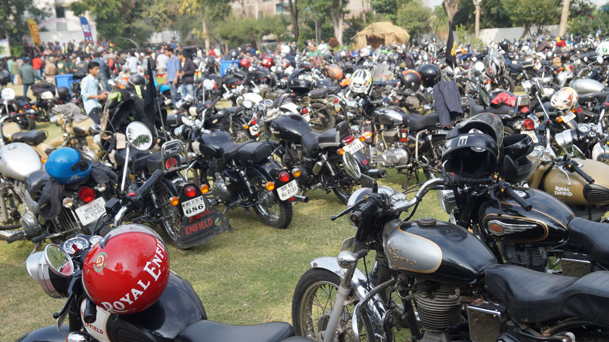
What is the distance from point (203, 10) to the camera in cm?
5152

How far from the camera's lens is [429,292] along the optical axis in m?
2.40

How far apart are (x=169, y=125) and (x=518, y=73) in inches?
438

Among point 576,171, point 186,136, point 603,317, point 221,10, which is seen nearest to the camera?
point 603,317

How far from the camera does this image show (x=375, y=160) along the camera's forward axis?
6775 millimetres

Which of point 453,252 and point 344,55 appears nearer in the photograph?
point 453,252

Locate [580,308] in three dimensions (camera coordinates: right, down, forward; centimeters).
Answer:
(99, 49, 180)

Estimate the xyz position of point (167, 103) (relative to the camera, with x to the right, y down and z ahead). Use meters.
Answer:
(-2.72, -1.35, 10.17)

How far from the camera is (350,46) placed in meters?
36.9

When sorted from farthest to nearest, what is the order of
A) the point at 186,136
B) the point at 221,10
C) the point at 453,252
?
the point at 221,10 > the point at 186,136 > the point at 453,252

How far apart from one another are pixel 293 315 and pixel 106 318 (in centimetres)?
125

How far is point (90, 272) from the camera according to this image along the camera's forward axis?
2038mm

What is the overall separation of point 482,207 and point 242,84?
11.7m

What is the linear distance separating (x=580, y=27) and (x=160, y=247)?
38692 millimetres

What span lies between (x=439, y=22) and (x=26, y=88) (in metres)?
32.1

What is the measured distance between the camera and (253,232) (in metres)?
5.75

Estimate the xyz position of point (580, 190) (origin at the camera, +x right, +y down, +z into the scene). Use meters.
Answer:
(2.32, 0.17, 4.22)

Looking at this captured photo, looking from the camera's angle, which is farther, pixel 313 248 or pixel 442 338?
pixel 313 248

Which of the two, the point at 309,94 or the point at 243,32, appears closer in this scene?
the point at 309,94

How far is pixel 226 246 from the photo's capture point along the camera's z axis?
5394mm

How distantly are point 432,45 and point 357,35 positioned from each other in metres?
15.4

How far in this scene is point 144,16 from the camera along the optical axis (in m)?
63.1

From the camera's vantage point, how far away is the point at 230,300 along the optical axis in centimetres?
418
